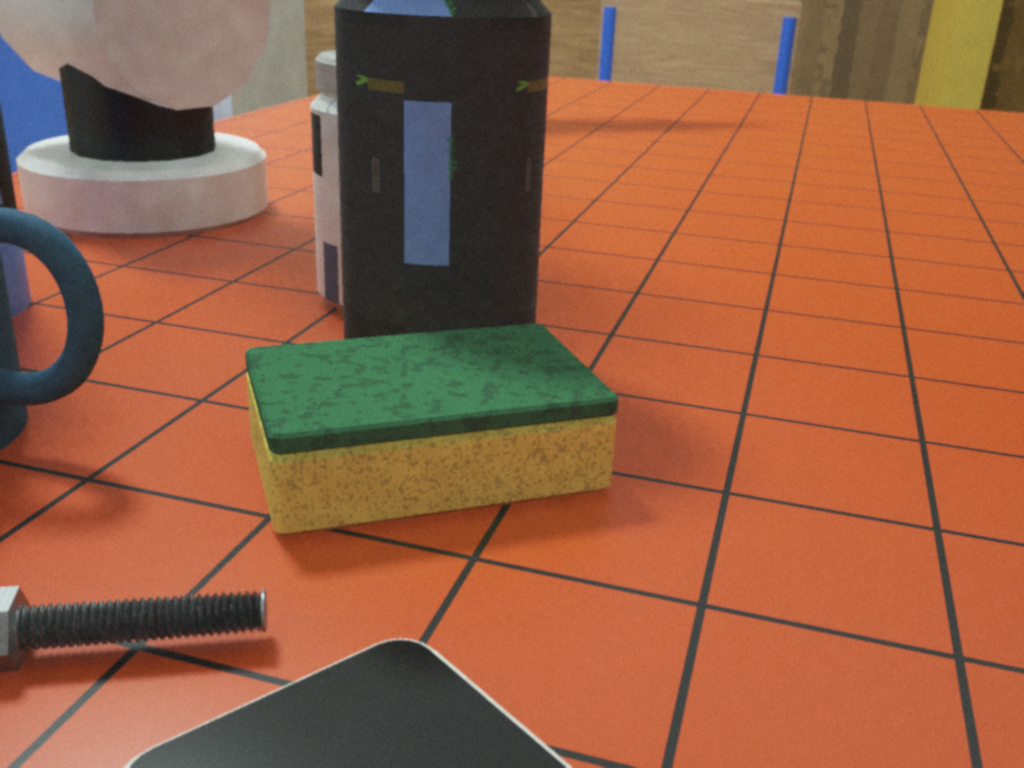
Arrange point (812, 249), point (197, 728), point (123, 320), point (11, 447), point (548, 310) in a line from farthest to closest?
1. point (812, 249)
2. point (548, 310)
3. point (123, 320)
4. point (11, 447)
5. point (197, 728)

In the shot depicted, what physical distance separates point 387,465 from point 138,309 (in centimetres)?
20.7

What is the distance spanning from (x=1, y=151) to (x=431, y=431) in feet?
0.799

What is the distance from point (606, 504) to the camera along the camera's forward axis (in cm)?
29.1

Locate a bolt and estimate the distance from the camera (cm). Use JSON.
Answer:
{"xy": [121, 621], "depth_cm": 21.8}

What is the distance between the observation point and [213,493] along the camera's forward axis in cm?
28.8

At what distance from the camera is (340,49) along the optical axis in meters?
0.330

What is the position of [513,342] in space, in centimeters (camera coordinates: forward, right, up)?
(32.2, 0.0, 1.3)

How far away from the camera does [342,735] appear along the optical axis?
0.191 meters

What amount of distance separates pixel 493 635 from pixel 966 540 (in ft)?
0.461

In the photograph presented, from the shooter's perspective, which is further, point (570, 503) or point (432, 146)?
point (432, 146)

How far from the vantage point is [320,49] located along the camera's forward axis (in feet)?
11.289

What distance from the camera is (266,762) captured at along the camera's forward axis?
7.26 inches

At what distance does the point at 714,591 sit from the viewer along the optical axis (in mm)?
254

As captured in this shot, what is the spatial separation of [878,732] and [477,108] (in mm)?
214

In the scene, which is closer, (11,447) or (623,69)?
(11,447)

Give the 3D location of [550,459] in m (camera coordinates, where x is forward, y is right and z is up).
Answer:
(0.286, 0.011, -0.021)

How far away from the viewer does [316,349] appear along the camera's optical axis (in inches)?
12.19
